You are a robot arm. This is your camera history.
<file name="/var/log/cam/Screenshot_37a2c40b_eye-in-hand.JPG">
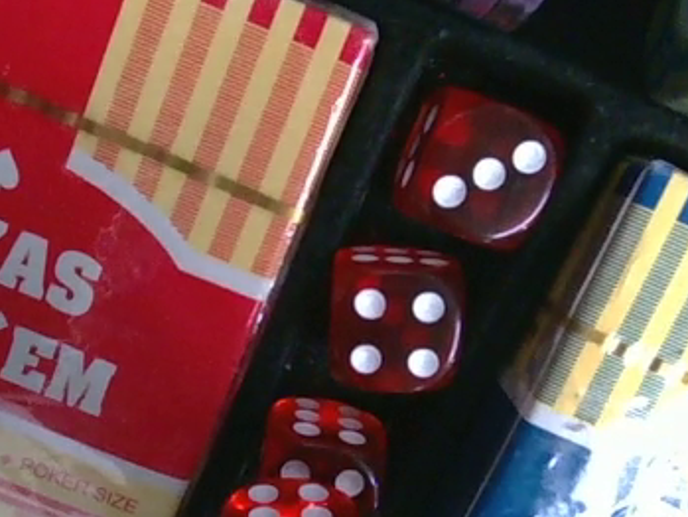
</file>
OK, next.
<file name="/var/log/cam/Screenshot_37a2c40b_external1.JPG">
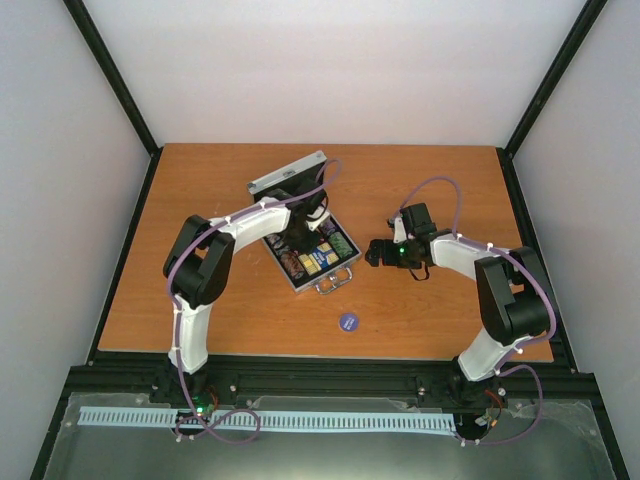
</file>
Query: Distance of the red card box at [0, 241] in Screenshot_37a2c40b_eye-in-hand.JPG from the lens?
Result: Maybe 84 millimetres.
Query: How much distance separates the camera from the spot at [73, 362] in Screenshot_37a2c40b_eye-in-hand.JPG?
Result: Somewhere near 87 millimetres.
